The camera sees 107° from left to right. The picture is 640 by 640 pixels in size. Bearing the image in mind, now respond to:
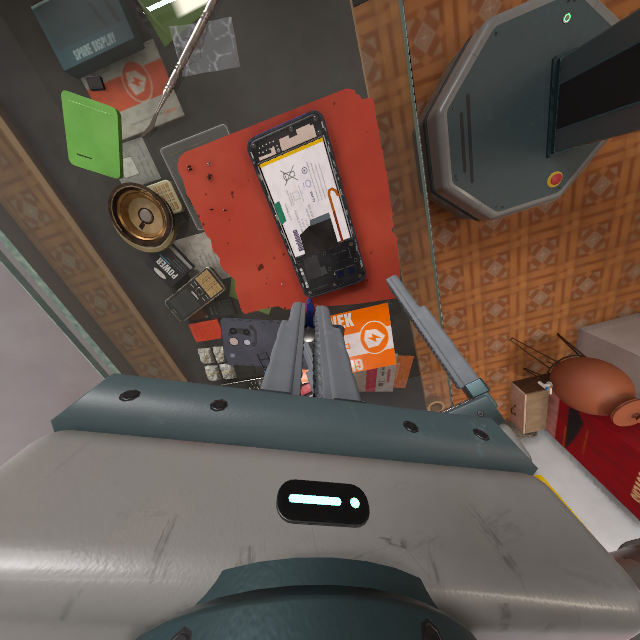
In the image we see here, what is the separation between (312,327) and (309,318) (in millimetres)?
13

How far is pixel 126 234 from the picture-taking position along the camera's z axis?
0.797ft

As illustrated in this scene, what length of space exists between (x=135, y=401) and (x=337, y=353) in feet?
0.292

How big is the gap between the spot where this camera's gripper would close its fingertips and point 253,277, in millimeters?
108

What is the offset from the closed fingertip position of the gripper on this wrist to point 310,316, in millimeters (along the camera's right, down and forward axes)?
(2, 0, -11)

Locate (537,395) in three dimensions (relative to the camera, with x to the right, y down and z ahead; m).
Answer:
(1.281, 0.445, 1.383)

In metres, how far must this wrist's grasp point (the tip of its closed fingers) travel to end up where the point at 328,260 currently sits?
0.086

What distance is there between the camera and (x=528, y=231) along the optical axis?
3.670 ft

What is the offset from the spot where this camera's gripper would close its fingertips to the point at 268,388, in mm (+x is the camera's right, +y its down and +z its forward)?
(-11, 30, -114)

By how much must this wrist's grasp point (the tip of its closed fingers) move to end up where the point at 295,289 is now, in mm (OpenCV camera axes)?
(-20, -34, 75)

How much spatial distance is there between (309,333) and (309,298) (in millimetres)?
84

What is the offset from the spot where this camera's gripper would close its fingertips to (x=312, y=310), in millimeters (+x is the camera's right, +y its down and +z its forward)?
(3, -6, 4)

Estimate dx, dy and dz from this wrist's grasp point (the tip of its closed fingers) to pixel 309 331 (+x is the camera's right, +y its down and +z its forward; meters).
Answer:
(0.002, 0.011, -0.036)

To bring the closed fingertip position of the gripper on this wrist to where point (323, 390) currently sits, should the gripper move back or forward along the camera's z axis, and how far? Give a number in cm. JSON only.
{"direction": "back", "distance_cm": 10.8}

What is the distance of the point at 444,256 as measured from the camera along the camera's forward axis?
1.168 m

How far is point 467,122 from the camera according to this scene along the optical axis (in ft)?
2.433

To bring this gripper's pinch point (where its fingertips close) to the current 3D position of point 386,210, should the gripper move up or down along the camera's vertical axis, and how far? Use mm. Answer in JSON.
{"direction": "up", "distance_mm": 112}

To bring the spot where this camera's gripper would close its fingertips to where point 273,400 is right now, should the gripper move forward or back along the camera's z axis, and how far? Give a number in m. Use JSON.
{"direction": "back", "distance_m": 0.135}

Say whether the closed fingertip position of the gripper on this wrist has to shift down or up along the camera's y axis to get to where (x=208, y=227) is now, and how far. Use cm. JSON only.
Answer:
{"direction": "up", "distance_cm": 9.7}

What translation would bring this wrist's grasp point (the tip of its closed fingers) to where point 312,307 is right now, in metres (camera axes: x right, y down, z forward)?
(0.003, -0.009, 0.011)
